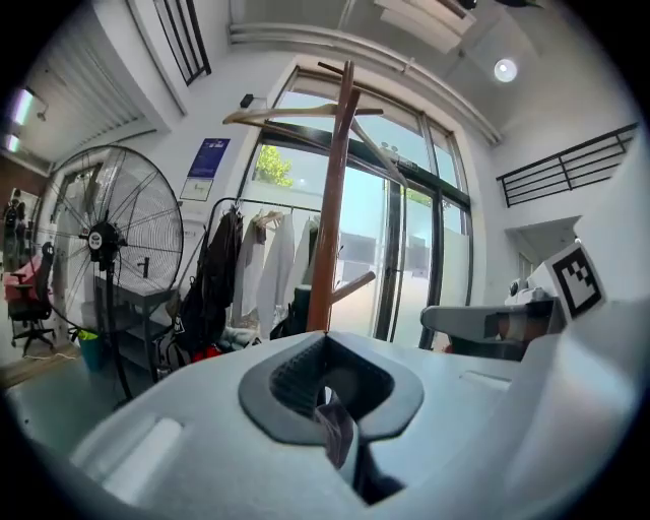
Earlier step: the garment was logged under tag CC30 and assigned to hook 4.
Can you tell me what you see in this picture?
A fisheye view of a bright, high-ceilinged room with a wooden post with pegs and a hanger on it, clothes on a rail by tall windows, a large fan on the left, and part of a pale gripper in the foreground.
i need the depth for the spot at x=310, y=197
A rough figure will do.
1.6 m
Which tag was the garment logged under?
Tag CC30
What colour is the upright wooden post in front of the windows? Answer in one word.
Brown
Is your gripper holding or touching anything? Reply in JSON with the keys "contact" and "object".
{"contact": "unclear", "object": "possibly a strip of dark grey material at the gripper's opening"}
